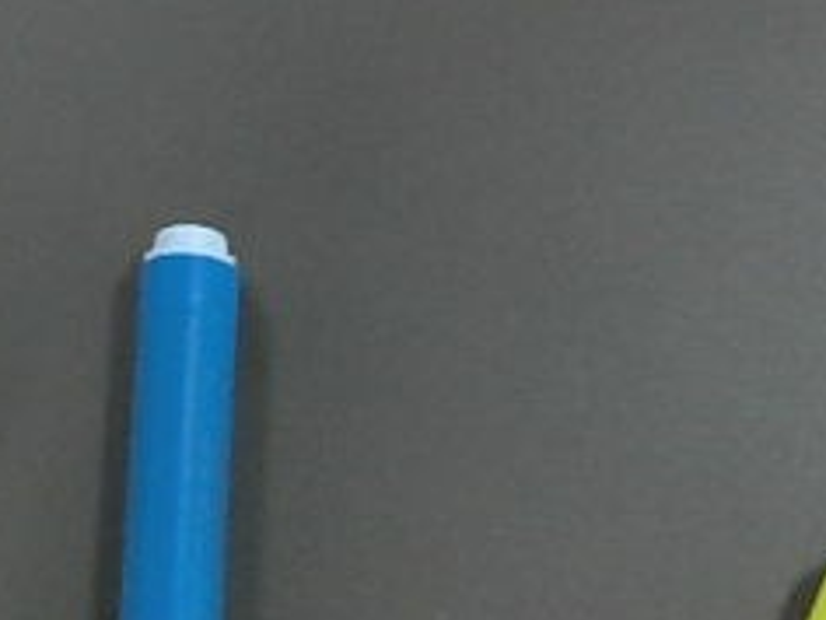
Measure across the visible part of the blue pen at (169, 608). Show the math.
Physical span ≈ 1.5 cm
Edges: (119, 606), (224, 611)
Span in the image = √((224 - 119)² + (611 - 606)²) = 105 px
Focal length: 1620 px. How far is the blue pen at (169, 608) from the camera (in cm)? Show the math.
Distance from the camera = focal length × physical span / span in the image = 1620 × 1.5 / 105 = 23.1 cm
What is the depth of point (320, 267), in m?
0.260
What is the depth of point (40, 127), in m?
0.271
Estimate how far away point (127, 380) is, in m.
0.255
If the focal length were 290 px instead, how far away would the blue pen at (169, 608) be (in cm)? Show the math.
Distance from the camera = focal length × physical span / span in the image = 290 × 1.5 / 105 = 4.1 cm
